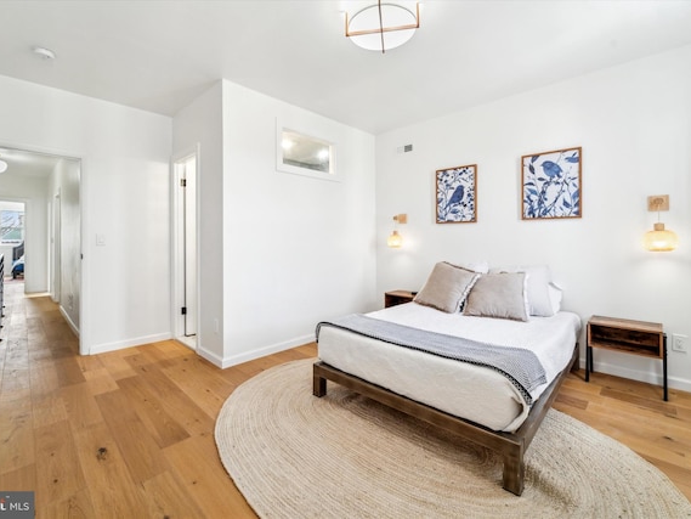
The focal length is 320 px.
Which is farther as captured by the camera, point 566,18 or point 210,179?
point 210,179

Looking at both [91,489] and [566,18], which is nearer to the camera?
[91,489]

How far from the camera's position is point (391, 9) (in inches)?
73.7

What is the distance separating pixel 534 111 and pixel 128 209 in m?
4.43

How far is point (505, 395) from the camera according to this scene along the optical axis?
1.55 m

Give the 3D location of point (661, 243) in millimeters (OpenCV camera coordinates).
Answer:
(2406, -120, 2519)

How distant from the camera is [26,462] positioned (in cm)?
167

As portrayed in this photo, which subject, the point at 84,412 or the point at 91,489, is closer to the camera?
the point at 91,489

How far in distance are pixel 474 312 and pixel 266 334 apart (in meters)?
2.05

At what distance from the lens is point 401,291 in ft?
14.2

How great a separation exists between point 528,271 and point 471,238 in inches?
30.5

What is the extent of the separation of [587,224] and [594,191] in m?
0.30

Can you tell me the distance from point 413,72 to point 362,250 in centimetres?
229

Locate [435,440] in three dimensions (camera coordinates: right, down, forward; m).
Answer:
(0.53, 1.08, 1.94)

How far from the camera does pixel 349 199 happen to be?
431 cm

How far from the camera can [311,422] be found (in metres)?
2.11

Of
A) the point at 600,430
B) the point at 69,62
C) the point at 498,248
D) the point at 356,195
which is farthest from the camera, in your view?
the point at 356,195

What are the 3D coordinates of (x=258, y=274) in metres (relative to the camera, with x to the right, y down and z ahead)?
(-0.90, 0.15, 3.29)

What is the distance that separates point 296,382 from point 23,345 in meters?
3.29

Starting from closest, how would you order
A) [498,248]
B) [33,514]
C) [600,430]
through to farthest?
[33,514] < [600,430] < [498,248]

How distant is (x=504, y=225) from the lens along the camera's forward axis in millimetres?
3481

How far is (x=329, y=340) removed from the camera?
237 centimetres

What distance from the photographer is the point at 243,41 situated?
2.44m
